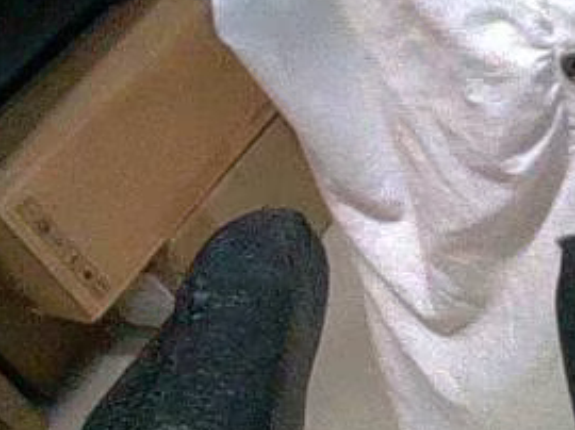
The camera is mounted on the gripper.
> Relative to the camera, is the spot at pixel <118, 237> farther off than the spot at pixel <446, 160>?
Yes.
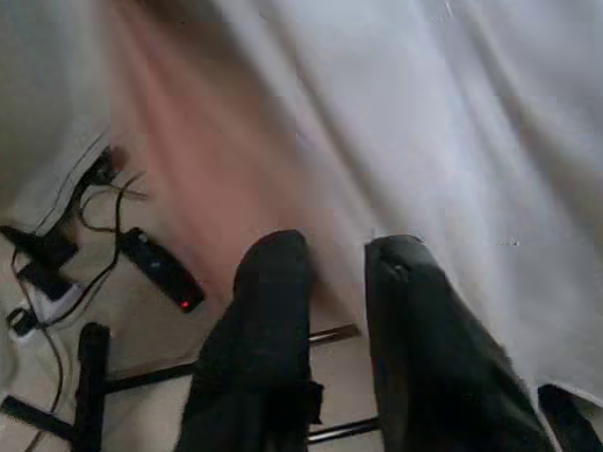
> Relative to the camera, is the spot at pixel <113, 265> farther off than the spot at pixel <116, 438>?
Yes.
